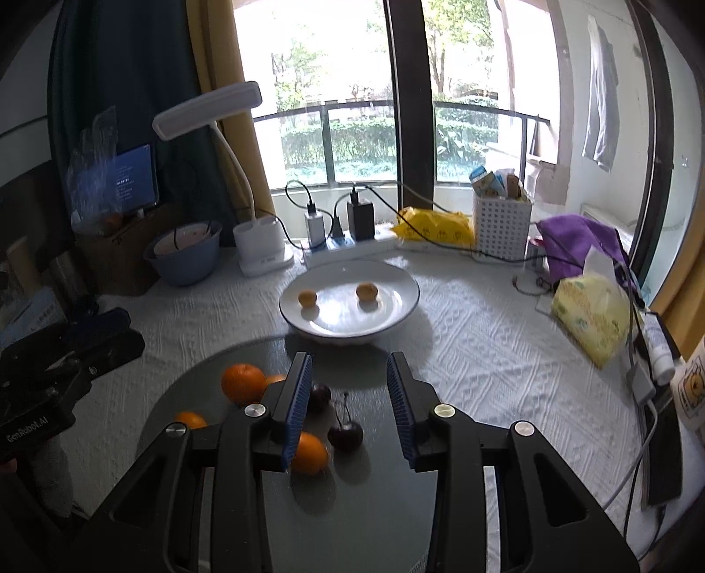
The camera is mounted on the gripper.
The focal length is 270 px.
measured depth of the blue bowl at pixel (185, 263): 405 mm.
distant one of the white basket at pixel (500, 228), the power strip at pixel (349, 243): The power strip.
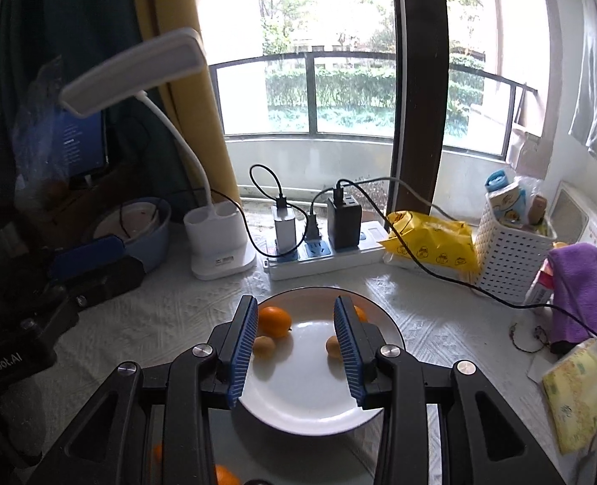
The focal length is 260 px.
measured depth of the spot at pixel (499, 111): 362 mm.
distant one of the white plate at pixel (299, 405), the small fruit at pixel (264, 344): The small fruit.
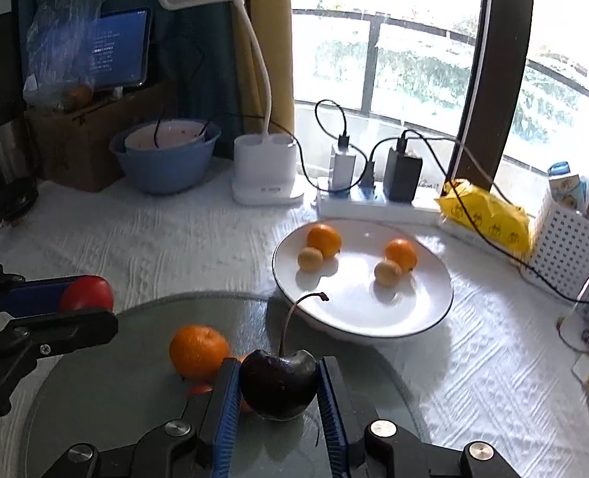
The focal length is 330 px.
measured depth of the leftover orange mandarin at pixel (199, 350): 211 mm.
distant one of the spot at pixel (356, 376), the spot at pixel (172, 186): The spot at pixel (172, 186).
